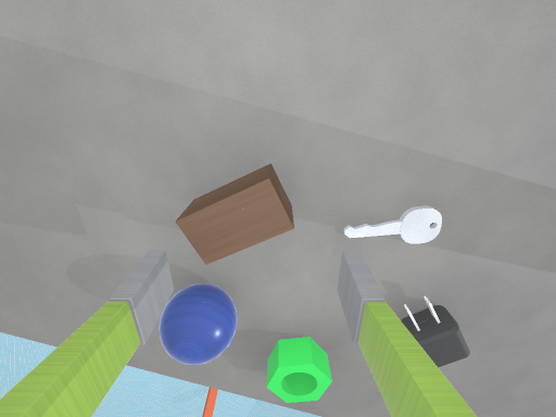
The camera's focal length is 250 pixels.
Which way, up or down in the wrist camera picture, should the jaws move so they point straight at the plug at pixel (437,333)? Answer in a sentence.
Move the hand down.

Should the end effector go left or right so it's aligned with the nut at pixel (298,361)? Answer in a sentence.
I'd say right.

Gripper frame: the ball at pixel (198,324)'s up/down offset from the tool axis (m)? Tell me briefly.
0.029 meters down in the tool frame.

Tell me whether the hand should shift up or down, as the wrist camera sees it, to point at the block at pixel (237,215). Answer in a sentence.
It has to go up to point at the block at pixel (237,215).

How far must you still advance to be level with the plug at pixel (437,333) (m)? Tell me briefly.
Approx. 0.010 meters.

How far past the fingertips, in the pointing direction, is the key at pixel (405,226) (m)? Answer in a sentence.
That'd be 0.027 meters.

Along the gripper frame's vertical axis, how far is the nut at pixel (298,361) from where the gripper points (m)? Answer in a sentence.
Moving 0.082 meters down aligns it.

How much further along its pointing direction must the tool tip go to reach the level of the nut at pixel (298,361) (m)? Answer in a sentence.
The nut at pixel (298,361) is 0.012 meters ahead.

